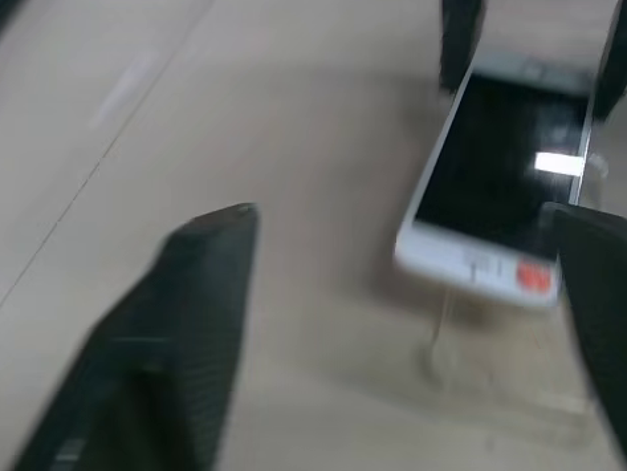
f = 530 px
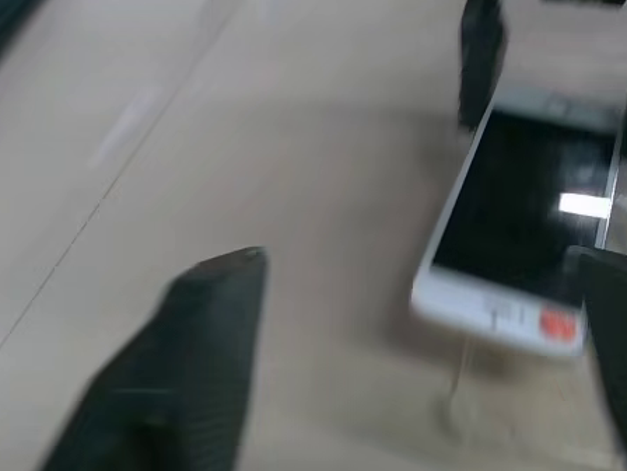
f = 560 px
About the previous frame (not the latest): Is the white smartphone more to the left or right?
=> right
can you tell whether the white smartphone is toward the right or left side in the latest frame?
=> right
